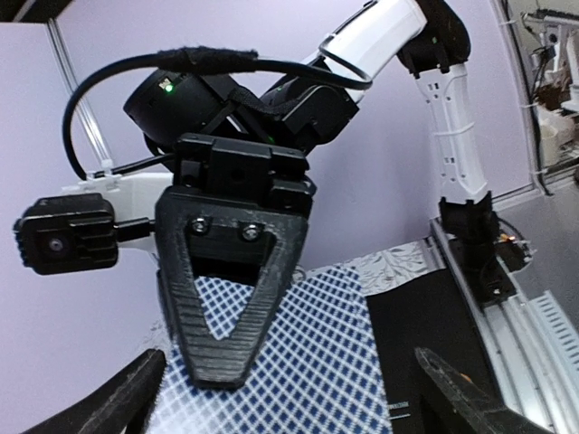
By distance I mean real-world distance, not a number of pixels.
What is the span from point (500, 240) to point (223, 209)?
56.2cm

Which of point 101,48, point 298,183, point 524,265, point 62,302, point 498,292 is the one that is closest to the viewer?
point 298,183

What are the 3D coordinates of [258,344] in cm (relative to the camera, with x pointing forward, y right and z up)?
(8.3, -0.8, -3.8)

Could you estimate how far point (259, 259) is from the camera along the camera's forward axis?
0.415ft

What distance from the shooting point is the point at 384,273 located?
0.58 meters

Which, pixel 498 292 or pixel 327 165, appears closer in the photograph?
pixel 498 292

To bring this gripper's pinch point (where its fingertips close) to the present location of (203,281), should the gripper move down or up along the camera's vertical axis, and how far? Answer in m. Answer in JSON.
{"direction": "up", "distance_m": 0.027}

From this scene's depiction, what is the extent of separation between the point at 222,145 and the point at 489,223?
413mm

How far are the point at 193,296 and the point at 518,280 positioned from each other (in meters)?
0.50

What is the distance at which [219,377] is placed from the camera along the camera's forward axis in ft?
0.24

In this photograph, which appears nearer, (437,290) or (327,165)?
(437,290)

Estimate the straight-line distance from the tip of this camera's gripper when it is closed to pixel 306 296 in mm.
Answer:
26

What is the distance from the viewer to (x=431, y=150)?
0.61 m

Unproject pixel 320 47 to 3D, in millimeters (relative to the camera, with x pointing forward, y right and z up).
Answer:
(241, 29, 144)

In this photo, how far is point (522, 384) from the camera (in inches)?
9.80

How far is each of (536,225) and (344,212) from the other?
16.95 inches

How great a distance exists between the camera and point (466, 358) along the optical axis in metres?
0.33

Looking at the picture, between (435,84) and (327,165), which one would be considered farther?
(327,165)

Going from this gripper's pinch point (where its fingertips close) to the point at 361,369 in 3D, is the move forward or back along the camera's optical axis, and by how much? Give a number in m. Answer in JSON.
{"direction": "back", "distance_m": 0.021}

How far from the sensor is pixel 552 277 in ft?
1.15

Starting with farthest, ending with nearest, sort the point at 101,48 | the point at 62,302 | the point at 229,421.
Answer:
the point at 101,48
the point at 62,302
the point at 229,421

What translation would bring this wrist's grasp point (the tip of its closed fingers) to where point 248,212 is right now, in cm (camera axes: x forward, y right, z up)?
(3.5, -1.7, 5.2)

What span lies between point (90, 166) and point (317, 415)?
0.87 m

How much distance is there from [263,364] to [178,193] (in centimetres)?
8.1

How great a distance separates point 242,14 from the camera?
559 mm

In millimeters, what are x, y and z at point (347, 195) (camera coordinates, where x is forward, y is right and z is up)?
(688, 138, 39)

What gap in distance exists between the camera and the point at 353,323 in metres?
0.09
